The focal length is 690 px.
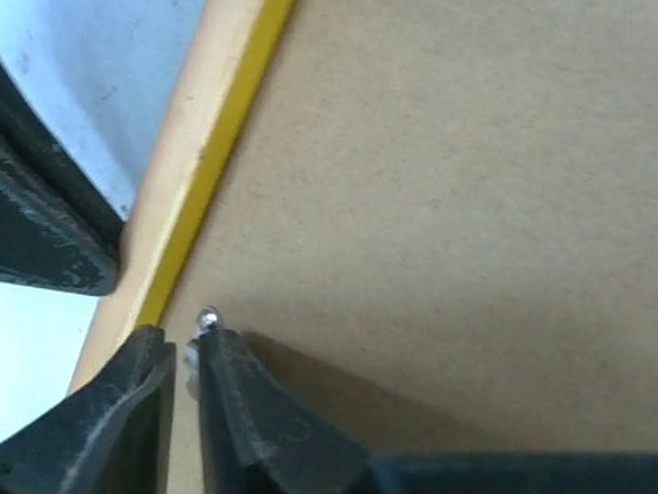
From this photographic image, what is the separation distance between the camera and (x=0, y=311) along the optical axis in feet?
0.803

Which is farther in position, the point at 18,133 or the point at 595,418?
the point at 18,133

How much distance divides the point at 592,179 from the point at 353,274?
0.140ft

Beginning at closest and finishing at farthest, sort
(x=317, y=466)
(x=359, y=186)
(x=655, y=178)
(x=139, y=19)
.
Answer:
(x=317, y=466), (x=655, y=178), (x=359, y=186), (x=139, y=19)

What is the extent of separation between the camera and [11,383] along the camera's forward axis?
0.243 m

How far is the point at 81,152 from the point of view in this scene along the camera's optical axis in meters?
0.197

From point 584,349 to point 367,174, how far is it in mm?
44

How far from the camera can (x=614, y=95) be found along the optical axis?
99 mm

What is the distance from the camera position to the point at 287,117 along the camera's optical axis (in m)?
0.133

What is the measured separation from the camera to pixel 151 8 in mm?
172

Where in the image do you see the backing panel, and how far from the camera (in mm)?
(563, 116), 103 mm

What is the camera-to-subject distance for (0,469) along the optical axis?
0.067 metres

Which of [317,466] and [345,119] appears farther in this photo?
[345,119]

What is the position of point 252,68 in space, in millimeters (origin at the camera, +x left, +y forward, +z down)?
(15, 131, -34)

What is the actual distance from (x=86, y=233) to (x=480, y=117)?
0.084 m

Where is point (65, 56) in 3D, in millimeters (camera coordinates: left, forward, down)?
(80, 198, -58)

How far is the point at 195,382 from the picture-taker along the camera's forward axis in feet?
0.519

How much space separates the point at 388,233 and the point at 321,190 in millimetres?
16
